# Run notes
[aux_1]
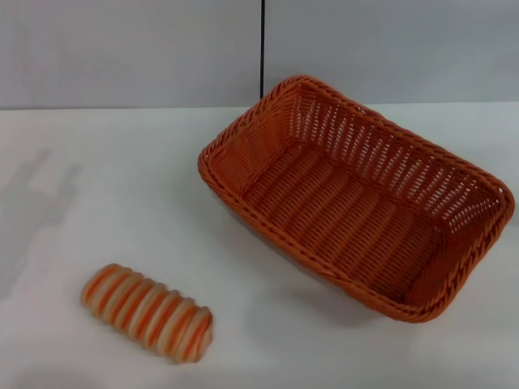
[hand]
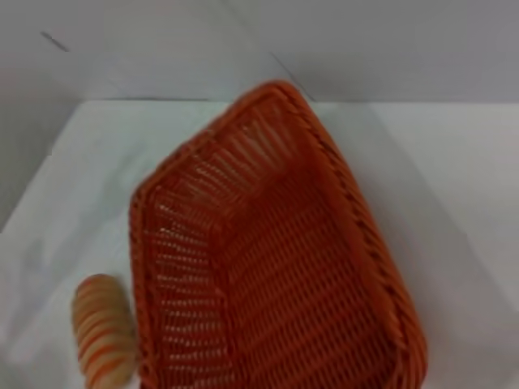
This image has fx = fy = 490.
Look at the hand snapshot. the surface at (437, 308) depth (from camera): 33.7 cm
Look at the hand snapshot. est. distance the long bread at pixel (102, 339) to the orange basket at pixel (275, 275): 19.1 cm
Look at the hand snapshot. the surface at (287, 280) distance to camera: 41.6 cm
